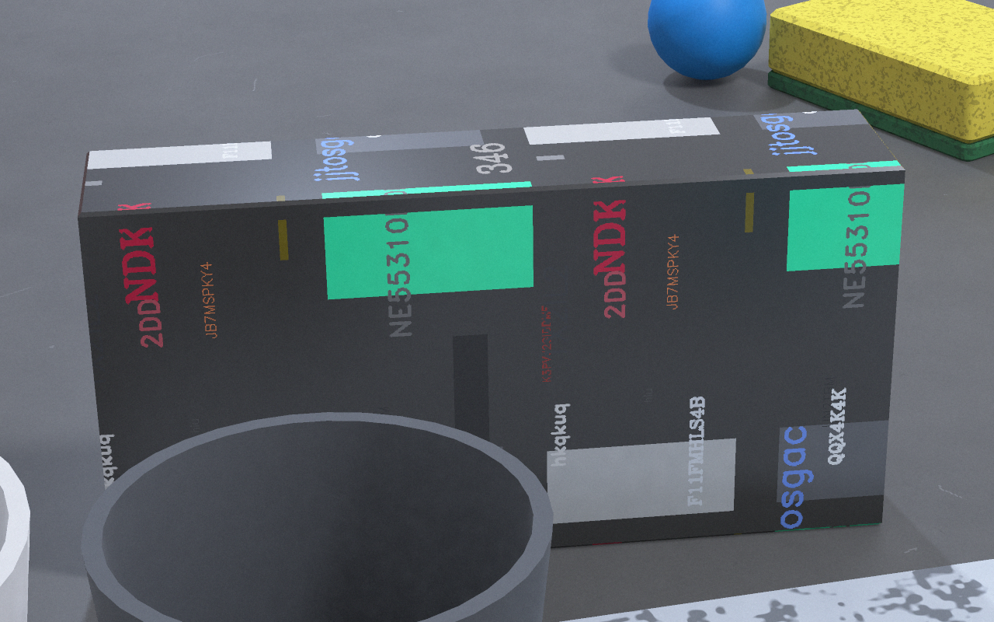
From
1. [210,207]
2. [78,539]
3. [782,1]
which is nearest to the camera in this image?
[210,207]

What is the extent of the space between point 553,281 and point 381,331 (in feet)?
0.128

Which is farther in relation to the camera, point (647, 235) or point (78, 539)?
point (78, 539)

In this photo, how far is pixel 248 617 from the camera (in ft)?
1.210

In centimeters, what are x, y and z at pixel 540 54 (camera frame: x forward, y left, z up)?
(84.3, -1.6, 9.6)

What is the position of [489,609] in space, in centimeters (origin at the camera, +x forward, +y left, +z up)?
(31.2, 0.1, -4.1)

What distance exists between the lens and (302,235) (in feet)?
1.563

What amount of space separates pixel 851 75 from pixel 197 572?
1.503 ft

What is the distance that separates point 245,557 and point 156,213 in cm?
12.5

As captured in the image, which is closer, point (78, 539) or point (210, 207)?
point (210, 207)

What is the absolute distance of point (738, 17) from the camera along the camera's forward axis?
789 mm

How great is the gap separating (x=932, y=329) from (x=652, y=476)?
0.467 ft

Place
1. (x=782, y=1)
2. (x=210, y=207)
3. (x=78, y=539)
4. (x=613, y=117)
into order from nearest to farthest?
1. (x=210, y=207)
2. (x=78, y=539)
3. (x=613, y=117)
4. (x=782, y=1)

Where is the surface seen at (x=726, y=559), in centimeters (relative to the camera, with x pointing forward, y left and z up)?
(51.1, -5.2, -5.7)

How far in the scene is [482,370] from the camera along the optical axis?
0.495 metres

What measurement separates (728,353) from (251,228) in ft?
0.361

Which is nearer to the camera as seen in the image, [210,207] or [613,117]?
[210,207]

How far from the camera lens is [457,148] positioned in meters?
0.501

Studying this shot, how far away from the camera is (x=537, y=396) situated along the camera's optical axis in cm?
49.9

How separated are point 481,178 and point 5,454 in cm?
15.7

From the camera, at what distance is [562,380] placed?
0.498m

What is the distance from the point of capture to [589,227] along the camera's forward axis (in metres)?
0.483

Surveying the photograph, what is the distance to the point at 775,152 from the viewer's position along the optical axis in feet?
1.625
